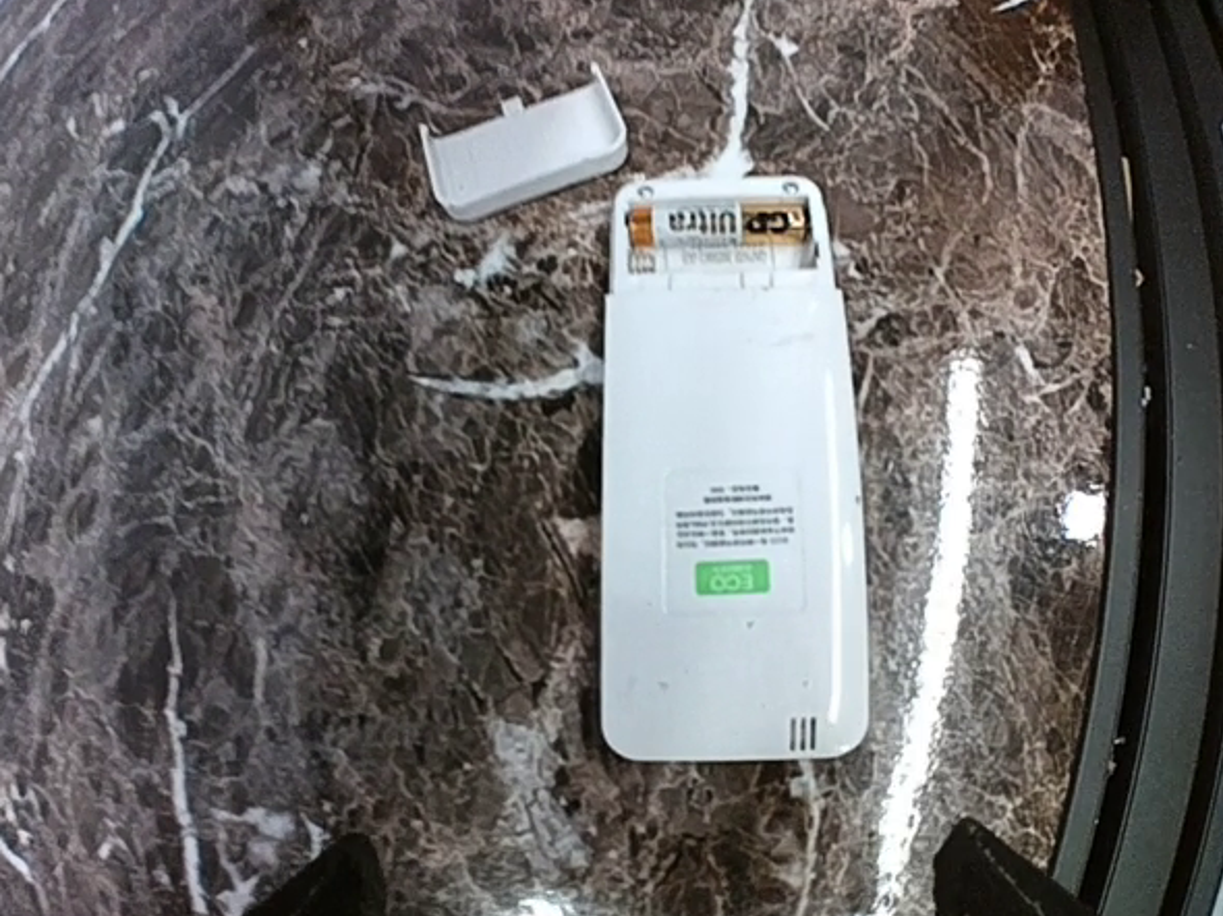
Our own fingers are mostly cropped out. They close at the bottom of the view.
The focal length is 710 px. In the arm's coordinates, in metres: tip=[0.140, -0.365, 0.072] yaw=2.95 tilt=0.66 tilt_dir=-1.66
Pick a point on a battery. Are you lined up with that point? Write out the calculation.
Battery: pixel (693, 224)
Spot straight below the gripper: (681, 800)
Gap right in the image ≈ 0.007 m
Gap up in the image ≈ 0.132 m
Image right, in the arm's axes = (cos(yaw), sin(yaw)) = (cos(2.95), sin(2.95)) = (-0.982, 0.190)
Image up, in the arm's axes = (-sin(yaw), cos(yaw)) = (-0.190, -0.982)
Move = gap right × image right + gap up × image up = 0.007 × (-0.982, 0.190) + 0.132 × (-0.190, -0.982) = (-0.032, -0.128) m
Target = tip + move = (0.140, -0.365) + (-0.032, -0.128) = (0.108, -0.493) m
Length of the move = √((-0.032)² + (-0.128)²) = 0.132 m
Lined up (within 0.02 m)? 0.132 ≥ 0.02, so no
